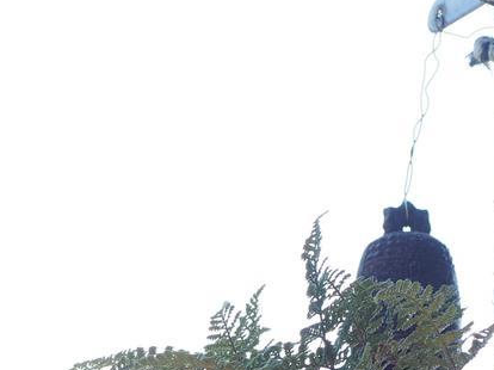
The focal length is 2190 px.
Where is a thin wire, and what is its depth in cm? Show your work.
Location: (423, 109)
Endpoints: (403, 203), (438, 32)
Span in the image = √((438 - 403)² + (203 - 32)²) = 175 px
Physical span ≈ 11.1 cm
Distance from the camera = focal length × physical span / span in the image = 2190 × 11.1 / 175 = 138.9 cm
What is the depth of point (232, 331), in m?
1.06
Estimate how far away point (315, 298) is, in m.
1.07
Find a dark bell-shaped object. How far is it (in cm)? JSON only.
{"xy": [409, 259], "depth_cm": 124.0}
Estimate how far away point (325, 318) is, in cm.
107.0
